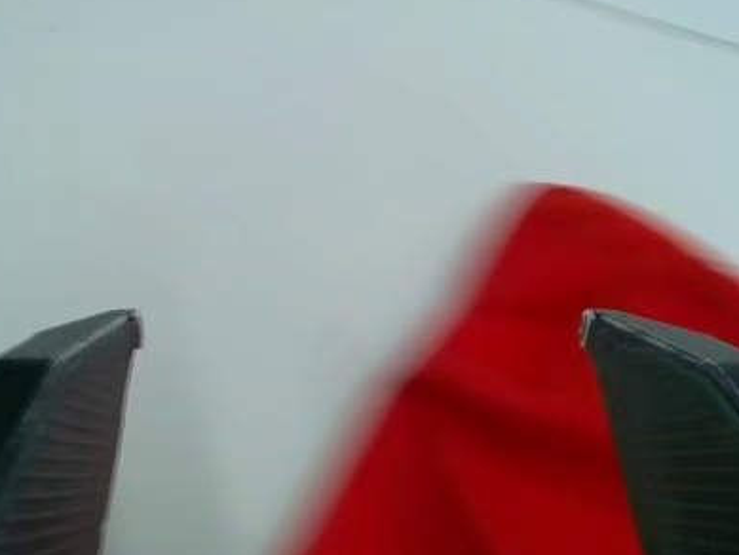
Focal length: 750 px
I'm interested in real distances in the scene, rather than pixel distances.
Judging from the image, how far is the spot at pixel (99, 348) from the spot at pixel (652, 510)? -> Straight line: 2.6 inches.
I want the one farther from the camera, the spot at pixel (470, 506) or the spot at pixel (624, 455). -> The spot at pixel (470, 506).
I'm wondering how far the spot at pixel (624, 455) is from the spot at pixel (470, 506). -> Looks like 2.3 inches.
Of the spot at pixel (213, 535) and the spot at pixel (99, 348), which lies nearer to the camera? -> The spot at pixel (99, 348).
Depth of the spot at pixel (652, 510) from the viewer? -> The spot at pixel (652, 510) sits about 3.4 inches away.
Can you see whether the spot at pixel (496, 268) or the spot at pixel (113, 459) is farther from the camera? -> I think the spot at pixel (496, 268).
Not the pixel distance, the real one: how far is the spot at pixel (113, 459) from the spot at pixel (496, 268)? -> Just about 5.0 inches.
